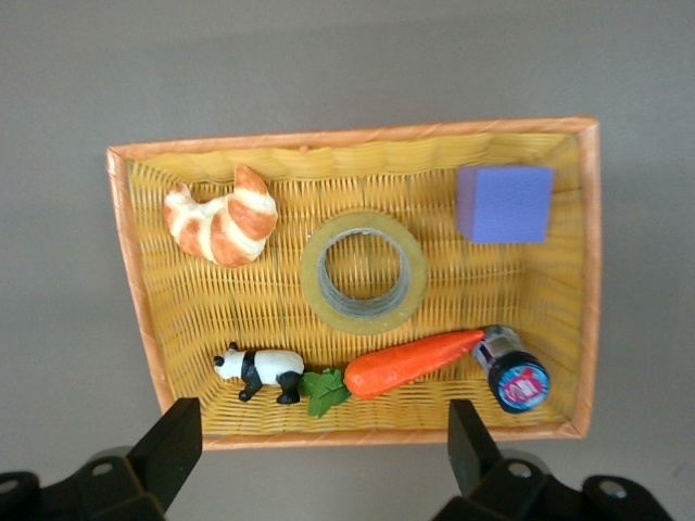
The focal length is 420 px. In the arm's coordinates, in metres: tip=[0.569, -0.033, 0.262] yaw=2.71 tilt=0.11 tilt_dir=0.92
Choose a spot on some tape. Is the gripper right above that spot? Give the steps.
Tape: pixel (353, 315)
Spot straight below the gripper: (346, 278)
Error right in the picture ≈ 0.007 m
Error up in the picture ≈ -0.023 m
Picture right, in the arm's axes = (cos(yaw), sin(yaw)) = (cos(2.71), sin(2.71)) = (-0.908, 0.418)
Picture up, in the arm's axes = (-sin(yaw), cos(yaw)) = (-0.418, -0.908)
Move = error right × picture right + error up × picture up = 0.007 × (-0.908, 0.418) + (-0.023) × (-0.418, -0.908) = (0.003, 0.024) m
Target = tip + move = (0.569, -0.033) + (0.003, 0.024) = (0.572, -0.009) m
Length of the move = √(0.003² + 0.024²) = 0.024 m
Lined up (within 0.02 m)? 0.024 ≥ 0.02, so no
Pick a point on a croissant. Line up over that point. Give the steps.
Croissant: pixel (225, 230)
Spot straight below the gripper: (346, 278)
Error right in the picture ≈ -0.101 m
Error up in the picture ≈ 0.055 m
Picture right, in the arm's axes = (cos(yaw), sin(yaw)) = (cos(2.71), sin(2.71)) = (-0.908, 0.418)
Picture up, in the arm's axes = (-sin(yaw), cos(yaw)) = (-0.418, -0.908)
Move = error right × picture right + error up × picture up = -0.101 × (-0.908, 0.418) + 0.055 × (-0.418, -0.908) = (0.069, -0.092) m
Target = tip + move = (0.569, -0.033) + (0.069, -0.092) = (0.638, -0.125) m
Length of the move = √(0.069² + (-0.092)²) = 0.115 m
Lined up to begin with (within 0.02 m)? 0.115 ≥ 0.02, so no
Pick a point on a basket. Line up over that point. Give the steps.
Basket: pixel (539, 288)
Spot straight below the gripper: (346, 278)
Error right in the picture ≈ 0.185 m
Error up in the picture ≈ -0.009 m
Picture right, in the arm's axes = (cos(yaw), sin(yaw)) = (cos(2.71), sin(2.71)) = (-0.908, 0.418)
Picture up, in the arm's axes = (-sin(yaw), cos(yaw)) = (-0.418, -0.908)
Move = error right × picture right + error up × picture up = 0.185 × (-0.908, 0.418) + (-0.009) × (-0.418, -0.908) = (-0.164, 0.086) m
Target = tip + move = (0.569, -0.033) + (-0.164, 0.086) = (0.405, 0.053) m
Length of the move = √((-0.164)² + 0.086²) = 0.185 m
Lined up to begin with (within 0.02 m)? 0.185 ≥ 0.02, so no
